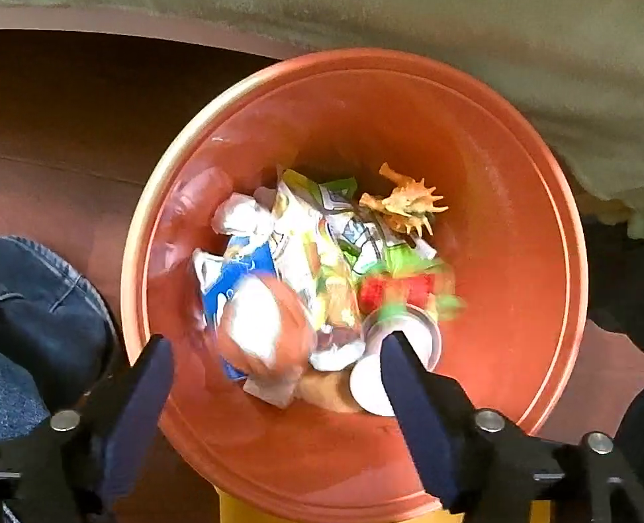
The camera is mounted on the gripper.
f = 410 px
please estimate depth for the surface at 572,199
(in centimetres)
~19.0 cm

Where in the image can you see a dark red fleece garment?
dark red fleece garment not visible

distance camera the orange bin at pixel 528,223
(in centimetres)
~22.5 cm

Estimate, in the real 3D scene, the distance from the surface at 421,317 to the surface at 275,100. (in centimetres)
~18.1 cm

